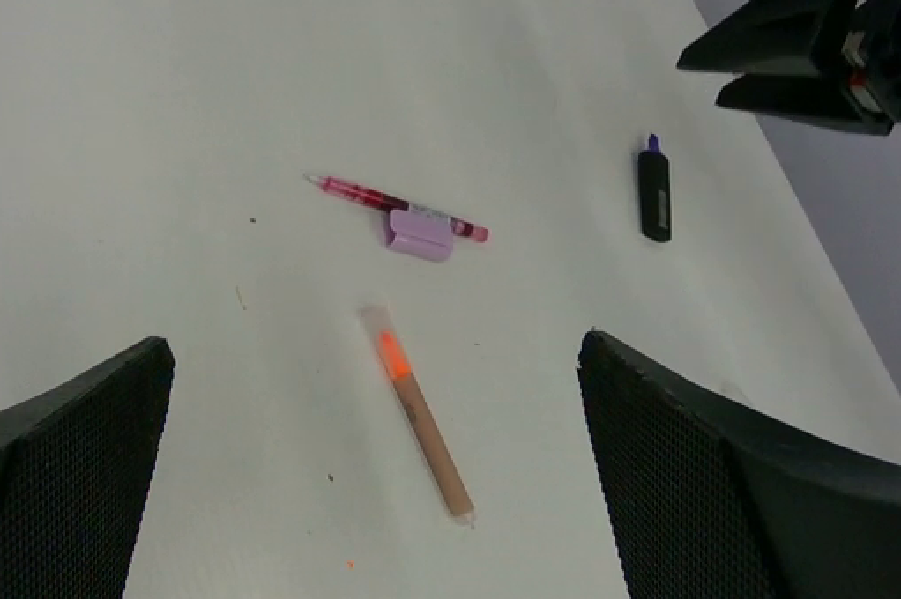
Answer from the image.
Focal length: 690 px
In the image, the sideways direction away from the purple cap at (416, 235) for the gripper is left.
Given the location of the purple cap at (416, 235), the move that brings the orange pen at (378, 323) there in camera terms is 2.2cm right, 4.9cm up and 1.8cm forward.
